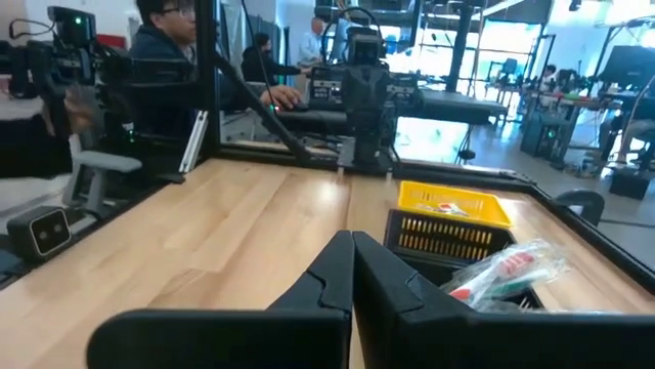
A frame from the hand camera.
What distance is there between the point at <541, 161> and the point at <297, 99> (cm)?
roughly 415.1 cm
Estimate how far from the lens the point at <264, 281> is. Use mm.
roughly 375 mm
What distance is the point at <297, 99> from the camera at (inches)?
roughly 42.1 in
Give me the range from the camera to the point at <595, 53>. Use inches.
roughly 147.3 in
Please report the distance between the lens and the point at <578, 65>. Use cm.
roughly 380.4 cm
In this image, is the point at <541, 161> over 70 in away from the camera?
yes
